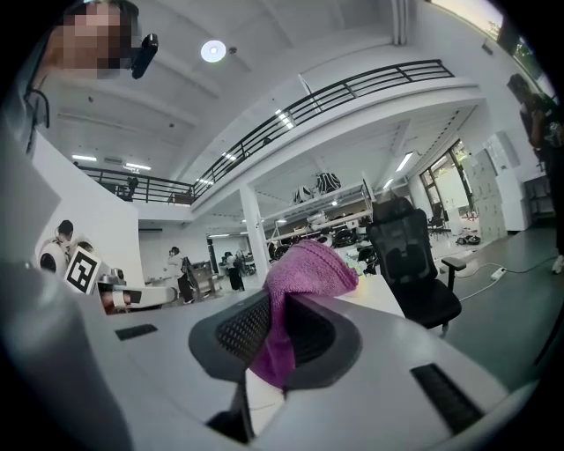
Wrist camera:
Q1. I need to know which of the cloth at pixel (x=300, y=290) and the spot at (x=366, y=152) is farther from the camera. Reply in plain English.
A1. That's the spot at (x=366, y=152).

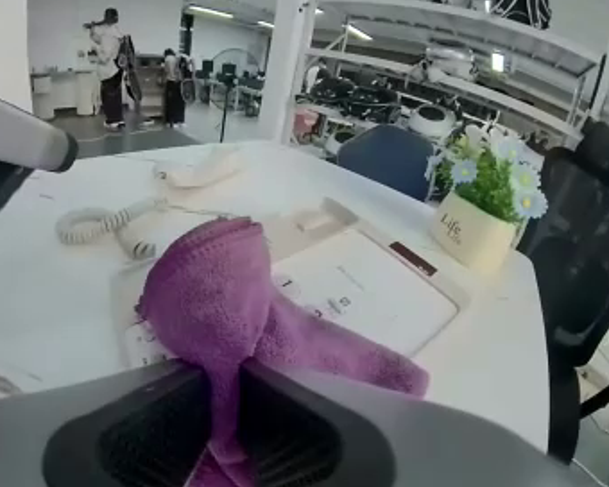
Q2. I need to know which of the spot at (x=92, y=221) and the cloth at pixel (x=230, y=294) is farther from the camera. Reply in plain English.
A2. That's the spot at (x=92, y=221).

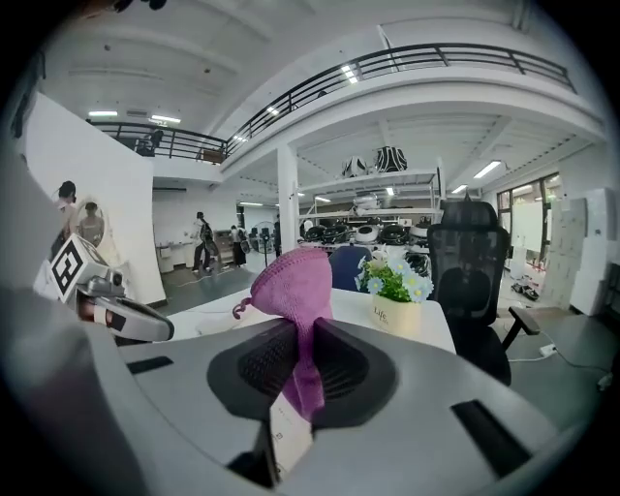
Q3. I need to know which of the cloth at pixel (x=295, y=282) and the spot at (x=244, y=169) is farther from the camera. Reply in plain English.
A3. That's the spot at (x=244, y=169).

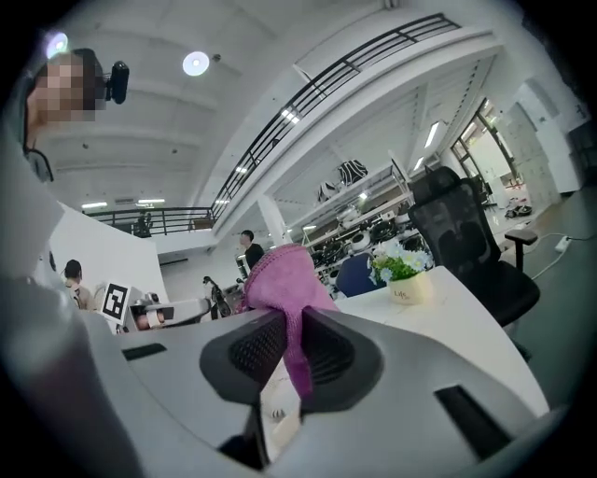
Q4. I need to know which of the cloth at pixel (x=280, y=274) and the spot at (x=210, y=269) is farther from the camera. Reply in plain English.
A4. That's the spot at (x=210, y=269).

